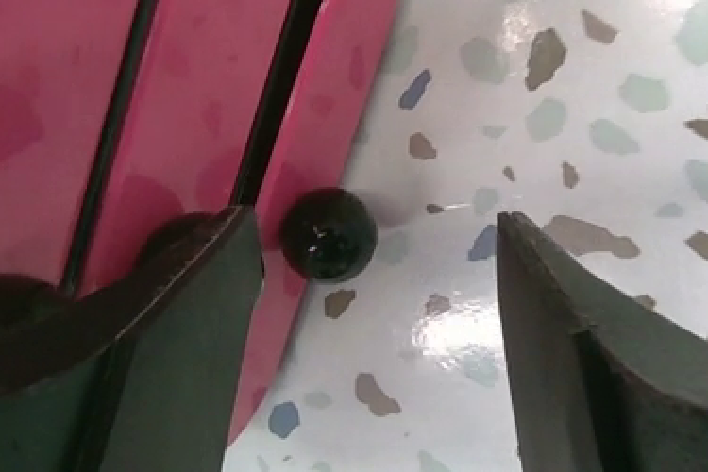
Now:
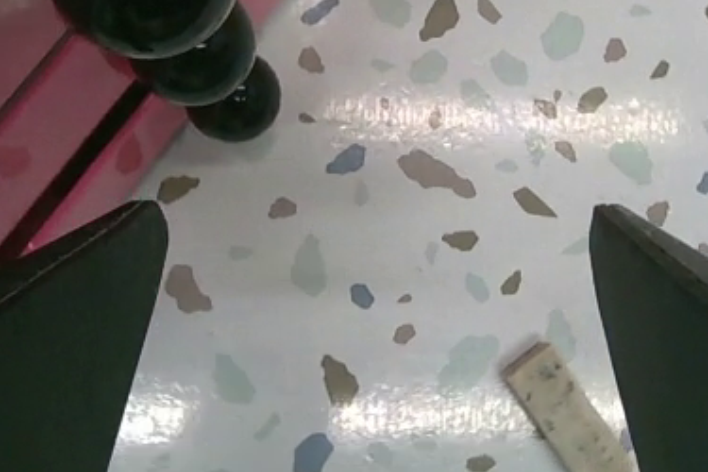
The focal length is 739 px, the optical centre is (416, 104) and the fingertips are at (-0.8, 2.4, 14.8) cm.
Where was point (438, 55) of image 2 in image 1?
[554, 101]
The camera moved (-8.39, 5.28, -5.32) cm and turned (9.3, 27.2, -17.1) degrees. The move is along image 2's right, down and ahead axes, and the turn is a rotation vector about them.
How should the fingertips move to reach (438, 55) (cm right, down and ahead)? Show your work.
Same point in image 1: (554, 101)
Lens distortion: small
Corrected for the turn = (554, 101) rotated by (-9.3, -27.2, 17.1) degrees = (175, 212)
Parallax in x = 175 − 438 = -263 px
Pixels from centre = 175 − 416 = -241 px
Depth = (focal length × move right − pixels from centre × move ahead) ÷ parallax = (739 × (-8.39) − (-241) × (-5.32)) ÷ (-263) = (-6200.21 − 1282.12) ÷ (-263) = -7482.33 ÷ (-263) = 28.4 cm
Right of the camera = (x − centre x) × depth ÷ focal length = (438 − 416) × 28.4 ÷ 739 = 0.8 cm
Down from the camera = (y − centre y) × depth ÷ focal length = (55 − 104) × 28.4 ÷ 739 = -1.9 cm
Offset = (right, down, depth) − fingertips = (0.8, -1.9, 28.4) − (-0.8, 2.4, 14.8) = (1.6, -4.3, 13.6) cm
Would closing now pinch that exact spot? no
